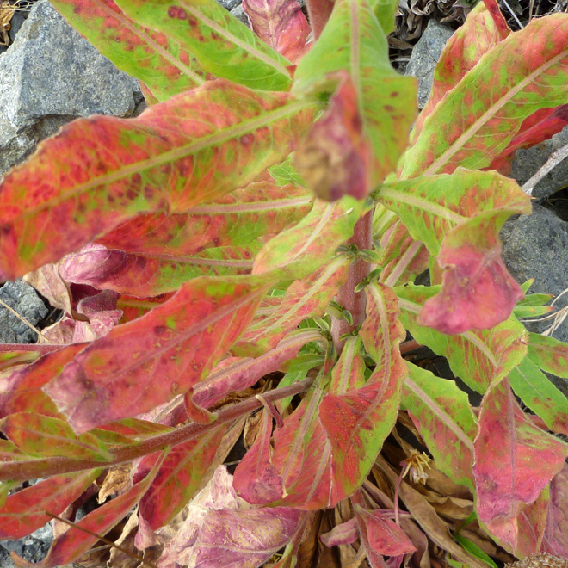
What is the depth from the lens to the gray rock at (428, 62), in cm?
48.8
